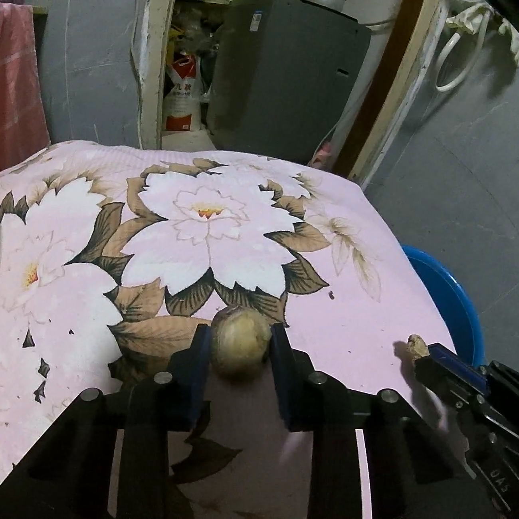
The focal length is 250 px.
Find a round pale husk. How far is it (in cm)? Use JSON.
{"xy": [238, 347], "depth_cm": 10.8}
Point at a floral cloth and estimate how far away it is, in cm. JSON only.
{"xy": [196, 207], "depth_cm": 14.3}
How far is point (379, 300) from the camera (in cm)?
14.1
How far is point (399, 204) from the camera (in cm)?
73.3
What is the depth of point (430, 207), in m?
0.609
